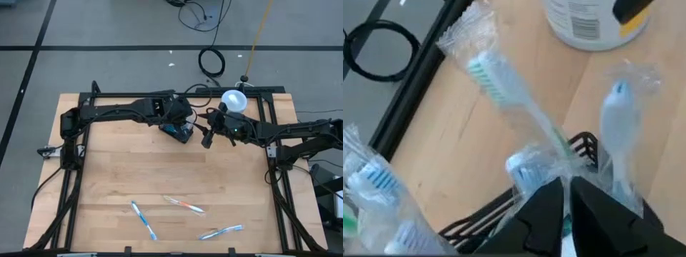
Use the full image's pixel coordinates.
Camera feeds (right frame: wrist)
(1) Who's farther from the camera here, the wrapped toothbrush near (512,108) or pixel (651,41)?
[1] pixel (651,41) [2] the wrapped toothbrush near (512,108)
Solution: [1]
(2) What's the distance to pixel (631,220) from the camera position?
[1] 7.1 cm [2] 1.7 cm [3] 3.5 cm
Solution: [1]
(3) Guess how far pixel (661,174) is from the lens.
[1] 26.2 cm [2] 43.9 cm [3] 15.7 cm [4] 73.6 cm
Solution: [1]
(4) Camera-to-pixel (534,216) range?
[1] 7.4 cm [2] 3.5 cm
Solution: [1]
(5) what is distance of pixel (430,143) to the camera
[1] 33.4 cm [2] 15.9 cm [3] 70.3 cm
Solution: [1]
